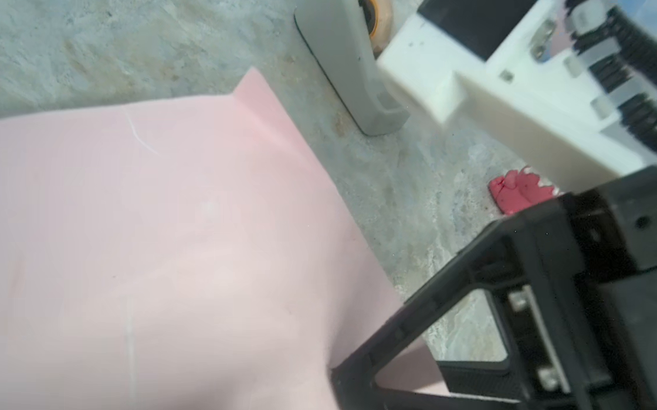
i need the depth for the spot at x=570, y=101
Around 130 mm
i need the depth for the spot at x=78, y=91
Around 221 mm
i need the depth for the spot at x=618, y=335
Around 93 mm
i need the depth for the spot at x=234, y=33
Around 299 mm
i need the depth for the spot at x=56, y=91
Around 215 mm
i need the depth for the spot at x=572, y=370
Around 100 mm
